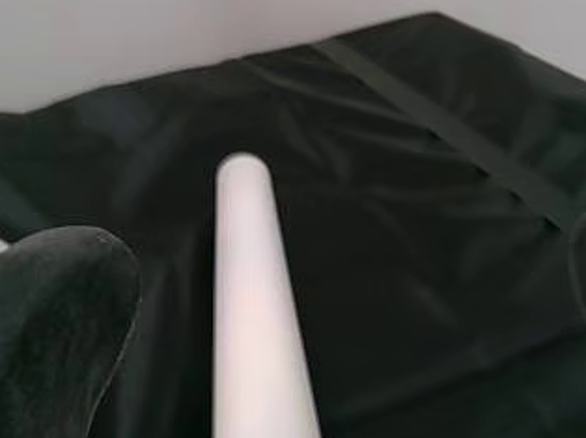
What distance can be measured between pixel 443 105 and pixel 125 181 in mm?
183

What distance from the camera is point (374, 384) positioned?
0.236 m

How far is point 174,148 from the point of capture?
1.316 ft

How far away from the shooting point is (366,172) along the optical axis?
1.186ft

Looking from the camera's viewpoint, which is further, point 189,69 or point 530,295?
point 189,69

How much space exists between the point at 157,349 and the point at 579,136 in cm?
23.9

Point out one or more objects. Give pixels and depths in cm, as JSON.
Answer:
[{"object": "loose leg", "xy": [264, 388], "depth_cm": 20.7}]

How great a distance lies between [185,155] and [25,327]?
32.7cm

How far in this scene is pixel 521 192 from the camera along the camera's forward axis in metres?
0.329

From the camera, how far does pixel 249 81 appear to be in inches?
18.85

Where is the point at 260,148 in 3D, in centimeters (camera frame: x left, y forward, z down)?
(1.7, 39.8, -3.8)

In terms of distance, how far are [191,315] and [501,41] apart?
1.115ft

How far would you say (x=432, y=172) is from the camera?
35.5 cm

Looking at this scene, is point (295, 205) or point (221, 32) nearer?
point (295, 205)

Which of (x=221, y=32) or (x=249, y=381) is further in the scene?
(x=221, y=32)

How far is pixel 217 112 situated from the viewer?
0.439 m

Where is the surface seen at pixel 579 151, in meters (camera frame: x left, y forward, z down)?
(-0.138, 0.361, -0.033)

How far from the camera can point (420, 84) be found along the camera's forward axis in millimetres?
454
